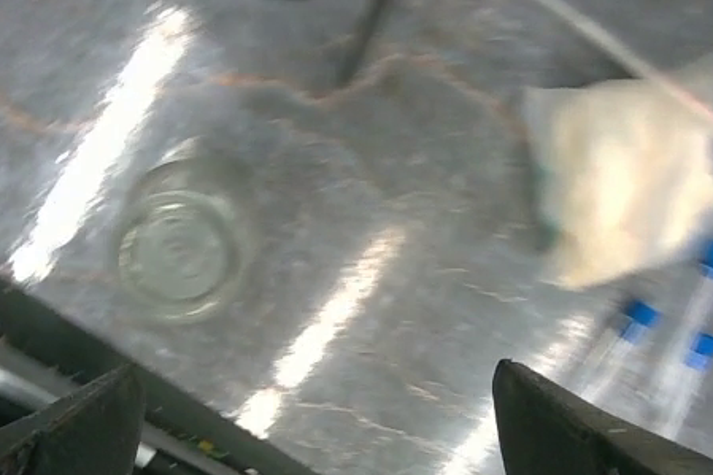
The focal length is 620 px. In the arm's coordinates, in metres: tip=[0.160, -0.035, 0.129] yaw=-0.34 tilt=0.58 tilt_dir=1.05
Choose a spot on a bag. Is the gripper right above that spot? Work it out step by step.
Bag: pixel (629, 175)
Spot straight below the gripper: (285, 258)
Error right in the picture ≈ 0.136 m
Error up in the picture ≈ 0.036 m
Picture right, in the arm's axes = (cos(yaw), sin(yaw)) = (cos(-0.34), sin(-0.34)) = (0.943, -0.333)
Picture up, in the arm's axes = (-sin(yaw), cos(yaw)) = (0.333, 0.943)
Move = error right × picture right + error up × picture up = 0.136 × (0.943, -0.333) + 0.036 × (0.333, 0.943) = (0.140, -0.011) m
Goal = tip + move = (0.160, -0.035) + (0.140, -0.011) = (0.300, -0.046) m
Length of the move = √(0.140² + (-0.011)²) = 0.140 m
Lined up (within 0.02 m)? 0.140 ≥ 0.02, so no
